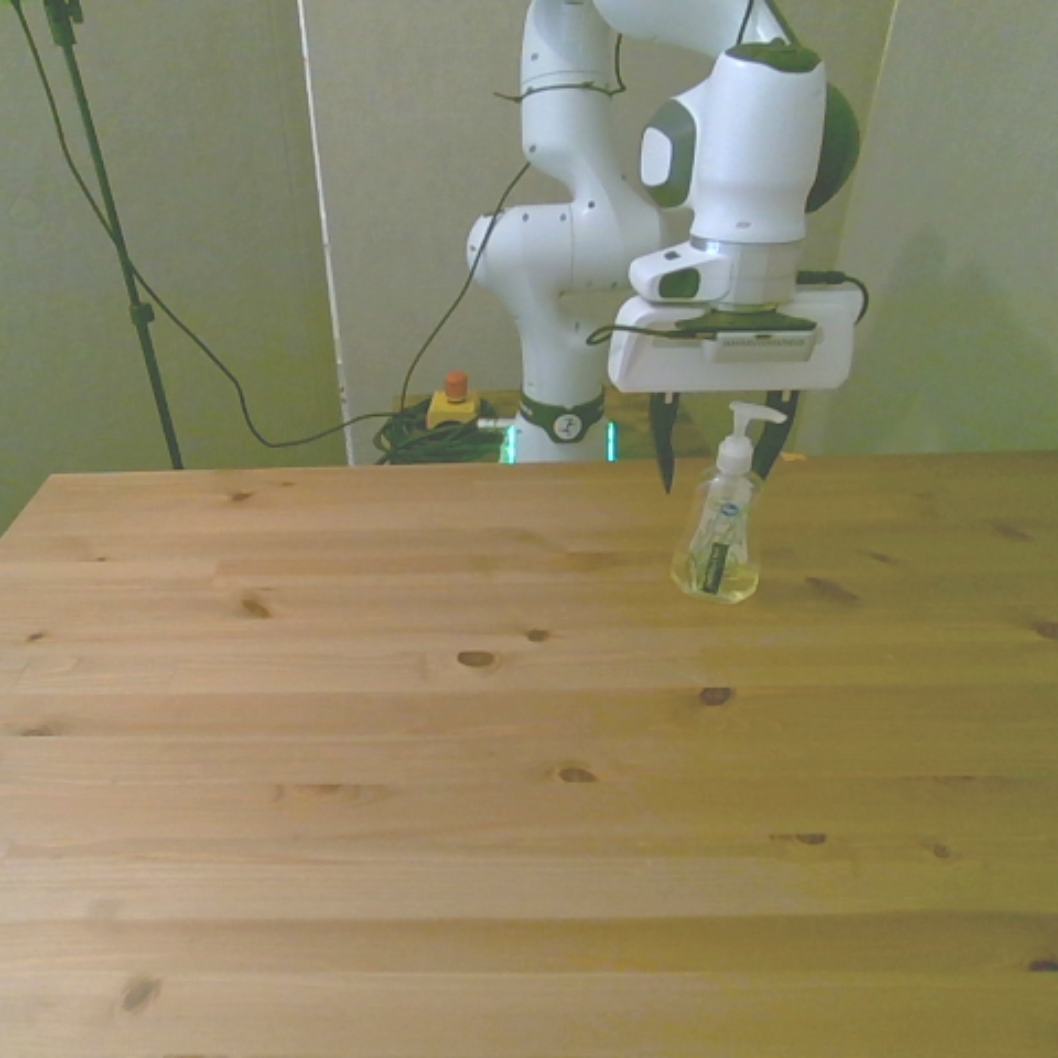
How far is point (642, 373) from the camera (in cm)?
71.9
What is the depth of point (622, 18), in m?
0.81
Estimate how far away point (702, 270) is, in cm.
66.3
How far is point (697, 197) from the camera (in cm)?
67.8
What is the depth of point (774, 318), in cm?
69.5
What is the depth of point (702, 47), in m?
0.81
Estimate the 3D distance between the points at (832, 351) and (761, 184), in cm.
16.0
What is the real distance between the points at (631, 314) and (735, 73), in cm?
17.8
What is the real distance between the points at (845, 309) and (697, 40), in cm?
31.4
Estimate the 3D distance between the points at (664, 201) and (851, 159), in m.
0.16
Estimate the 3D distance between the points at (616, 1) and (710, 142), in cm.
25.5
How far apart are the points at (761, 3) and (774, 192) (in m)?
0.26
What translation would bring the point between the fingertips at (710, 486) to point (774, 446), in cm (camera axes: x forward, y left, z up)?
-3.1, -4.6, 3.3
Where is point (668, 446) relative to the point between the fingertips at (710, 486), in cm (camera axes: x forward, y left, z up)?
-3.0, 4.6, 3.3
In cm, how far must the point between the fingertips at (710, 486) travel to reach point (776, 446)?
6.6
